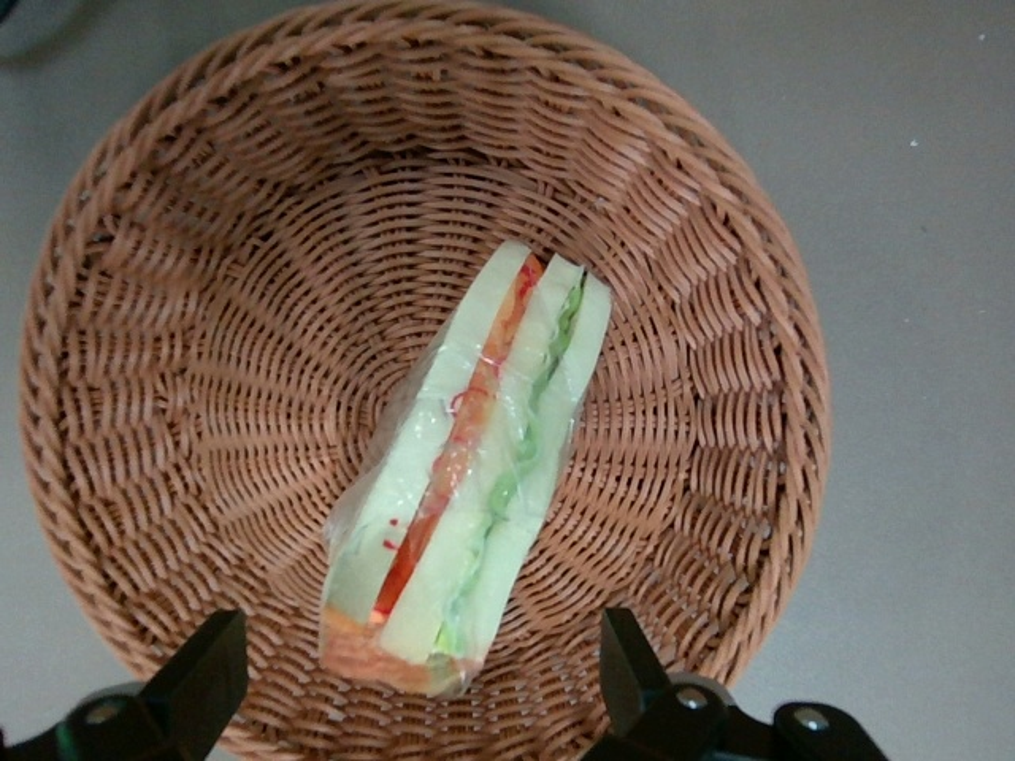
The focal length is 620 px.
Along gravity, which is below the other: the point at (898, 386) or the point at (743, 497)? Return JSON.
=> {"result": "point at (898, 386)"}
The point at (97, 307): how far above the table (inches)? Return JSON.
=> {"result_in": 2.0}
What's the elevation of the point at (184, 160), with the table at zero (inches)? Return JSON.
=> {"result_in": 1.9}
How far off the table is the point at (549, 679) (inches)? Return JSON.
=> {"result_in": 0.9}
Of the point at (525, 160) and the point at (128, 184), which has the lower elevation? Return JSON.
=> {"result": "point at (525, 160)"}
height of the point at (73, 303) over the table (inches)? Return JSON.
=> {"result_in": 2.3}
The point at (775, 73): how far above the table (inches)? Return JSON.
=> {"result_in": 0.0}
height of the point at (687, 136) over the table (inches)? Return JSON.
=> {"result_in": 2.1}
